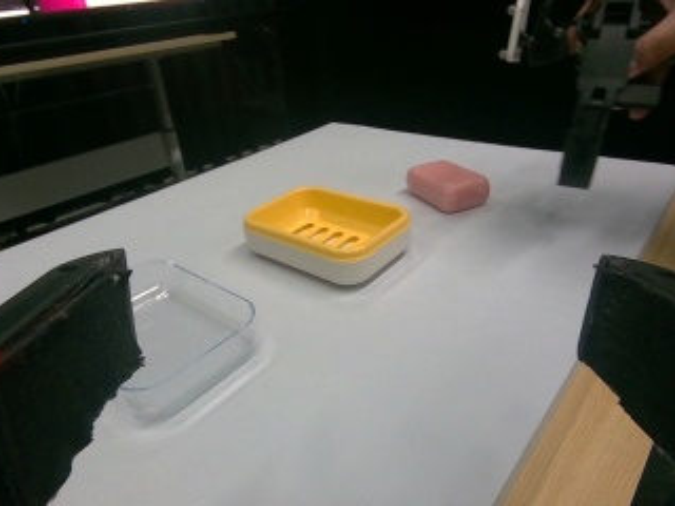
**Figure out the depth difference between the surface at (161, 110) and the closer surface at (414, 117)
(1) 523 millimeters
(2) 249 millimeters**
(1)

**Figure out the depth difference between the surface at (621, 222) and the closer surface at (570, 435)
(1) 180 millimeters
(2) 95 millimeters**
(1)

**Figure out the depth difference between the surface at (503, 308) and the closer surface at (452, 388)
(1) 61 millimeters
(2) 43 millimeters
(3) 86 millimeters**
(1)

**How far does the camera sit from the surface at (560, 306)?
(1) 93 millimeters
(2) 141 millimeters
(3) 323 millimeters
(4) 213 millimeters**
(3)

